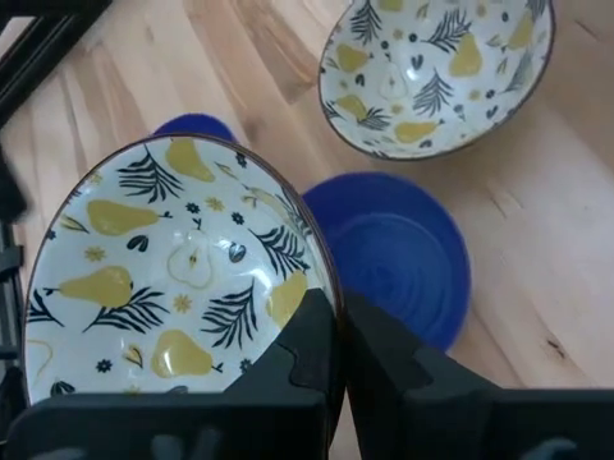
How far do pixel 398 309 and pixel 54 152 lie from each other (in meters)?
0.437

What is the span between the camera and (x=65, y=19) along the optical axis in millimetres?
484

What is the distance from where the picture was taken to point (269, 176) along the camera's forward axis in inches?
4.67

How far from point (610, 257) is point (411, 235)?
3.96 inches

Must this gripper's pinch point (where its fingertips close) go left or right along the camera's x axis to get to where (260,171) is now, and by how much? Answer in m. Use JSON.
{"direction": "left", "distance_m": 0.021}

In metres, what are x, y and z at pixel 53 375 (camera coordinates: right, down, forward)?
(-0.094, 0.054, 0.150)

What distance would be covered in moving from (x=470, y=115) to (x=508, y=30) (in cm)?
4.7

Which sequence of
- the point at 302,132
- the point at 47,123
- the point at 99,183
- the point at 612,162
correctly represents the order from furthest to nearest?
the point at 47,123
the point at 302,132
the point at 612,162
the point at 99,183

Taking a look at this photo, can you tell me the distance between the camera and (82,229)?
0.478 ft

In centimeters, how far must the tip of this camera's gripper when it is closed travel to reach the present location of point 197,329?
6.5

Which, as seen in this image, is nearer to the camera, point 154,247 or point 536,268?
point 154,247

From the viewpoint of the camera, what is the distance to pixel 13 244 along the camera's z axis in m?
0.475

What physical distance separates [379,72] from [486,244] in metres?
0.128

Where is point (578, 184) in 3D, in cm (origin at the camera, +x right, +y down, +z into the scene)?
(14.5, -2.4, 22.5)

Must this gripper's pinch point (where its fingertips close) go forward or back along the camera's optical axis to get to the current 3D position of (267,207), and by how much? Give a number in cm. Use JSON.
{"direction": "forward", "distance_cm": 2.2}

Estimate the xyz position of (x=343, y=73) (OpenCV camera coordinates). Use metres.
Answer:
(0.022, -0.096, 0.257)

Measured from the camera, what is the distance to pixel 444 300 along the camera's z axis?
9.45 inches

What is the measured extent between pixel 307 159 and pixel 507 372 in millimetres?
188

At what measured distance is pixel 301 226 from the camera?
11.4 cm

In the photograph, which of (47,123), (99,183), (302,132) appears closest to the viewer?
(99,183)

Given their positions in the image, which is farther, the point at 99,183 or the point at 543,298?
the point at 543,298

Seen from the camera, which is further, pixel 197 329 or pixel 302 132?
pixel 302 132

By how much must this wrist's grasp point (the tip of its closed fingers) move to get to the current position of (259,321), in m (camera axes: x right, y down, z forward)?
(-0.023, 0.011, 0.029)

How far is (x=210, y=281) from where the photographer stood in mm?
150

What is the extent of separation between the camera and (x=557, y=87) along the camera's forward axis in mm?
240

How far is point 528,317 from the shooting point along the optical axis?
0.223 m

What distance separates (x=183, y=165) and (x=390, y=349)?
9.4cm
